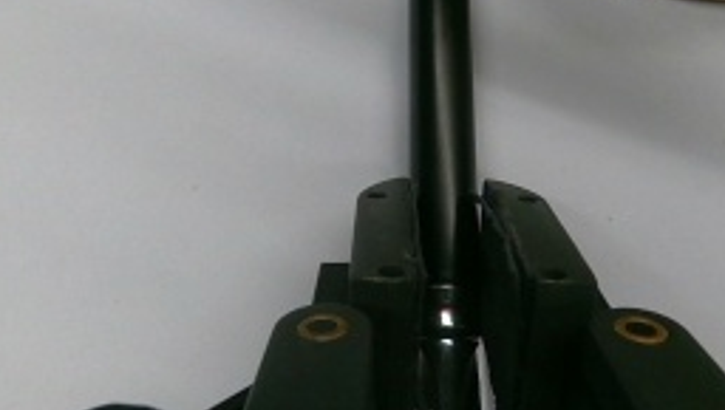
Query: Point (499, 128) and point (703, 236): distance? In cm, please. Leave out the unit.
Result: 4.3
Query: Point (604, 385) and point (196, 120): distance? In cm, please. Leave out the unit.
Result: 8.9
Query: Point (423, 26) and point (168, 131): distance? In cm, please. Leave out the unit.
Result: 5.3
Query: Work out which of point (604, 385) and point (168, 131) is closer to the camera.
Result: point (604, 385)
Query: Quick one: depth of point (196, 120)? In cm, please. Leave out the unit.
Result: 12.0
Query: What's the z-distance of point (423, 26) from the camera? In cm, please. Leave out the unit.
Result: 10.1
